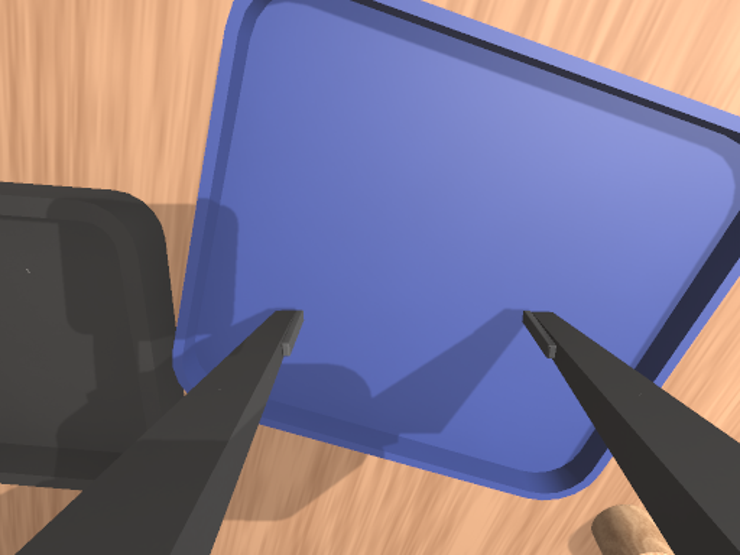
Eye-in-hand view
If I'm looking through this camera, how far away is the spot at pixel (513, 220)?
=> About 141 millimeters
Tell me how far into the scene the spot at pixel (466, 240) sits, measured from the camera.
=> About 145 millimeters
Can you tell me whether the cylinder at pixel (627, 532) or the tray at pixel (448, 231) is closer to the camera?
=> The tray
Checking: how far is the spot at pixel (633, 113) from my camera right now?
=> About 128 millimeters
